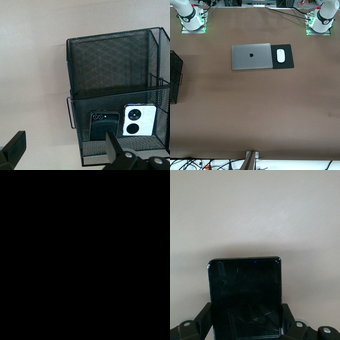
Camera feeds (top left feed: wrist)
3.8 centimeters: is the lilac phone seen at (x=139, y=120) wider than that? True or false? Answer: true
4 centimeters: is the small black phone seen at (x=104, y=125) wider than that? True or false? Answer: true
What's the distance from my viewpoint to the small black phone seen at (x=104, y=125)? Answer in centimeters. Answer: Looks like 34.0 centimeters.
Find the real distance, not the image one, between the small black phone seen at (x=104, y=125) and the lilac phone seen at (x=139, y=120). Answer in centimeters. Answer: They're about 8.9 centimeters apart.
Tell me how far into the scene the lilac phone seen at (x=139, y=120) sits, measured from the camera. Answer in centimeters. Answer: The lilac phone seen at (x=139, y=120) sits about 33.9 centimeters away.
